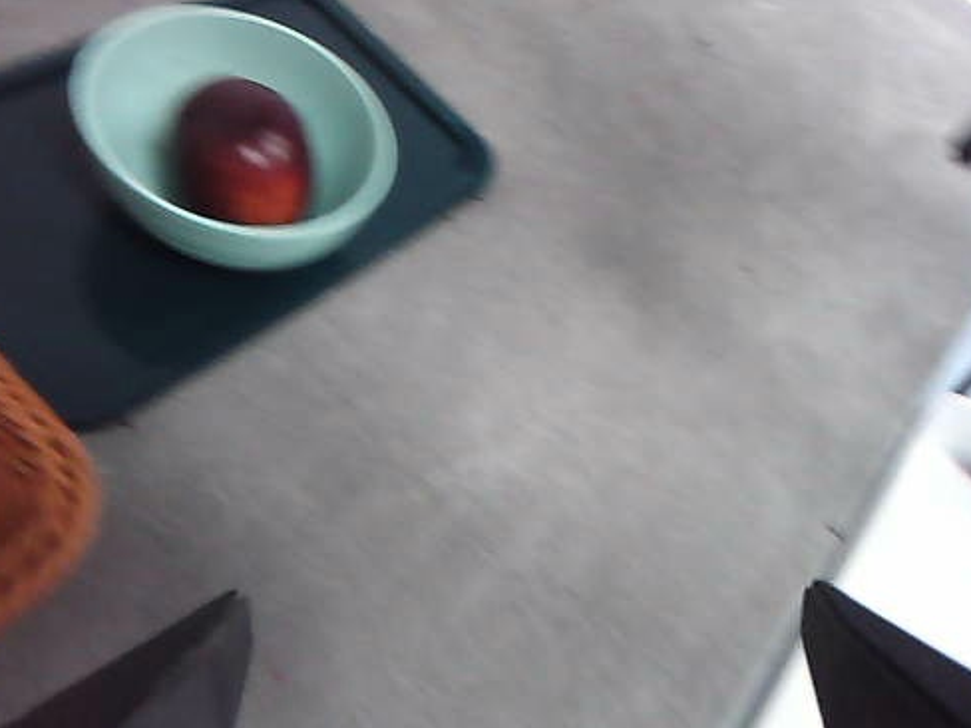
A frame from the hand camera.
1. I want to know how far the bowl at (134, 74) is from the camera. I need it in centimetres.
37.6 centimetres
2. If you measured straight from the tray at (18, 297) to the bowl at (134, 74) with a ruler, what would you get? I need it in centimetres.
10.3 centimetres
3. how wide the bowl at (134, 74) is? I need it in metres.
0.125 metres
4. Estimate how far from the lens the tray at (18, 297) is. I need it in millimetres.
355 millimetres
